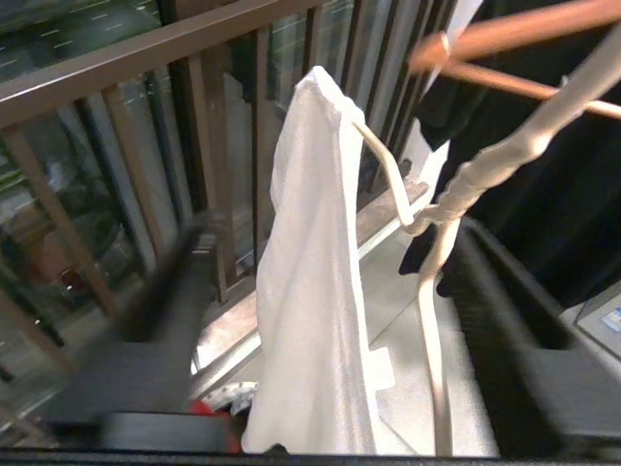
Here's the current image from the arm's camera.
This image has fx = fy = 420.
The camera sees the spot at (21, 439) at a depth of 34.3 inches.
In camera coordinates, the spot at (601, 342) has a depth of 56.3 inches.
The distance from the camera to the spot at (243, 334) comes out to 47.0 inches.
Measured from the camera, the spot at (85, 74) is 18.0 inches away.
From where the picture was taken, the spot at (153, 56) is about 19.7 inches away.
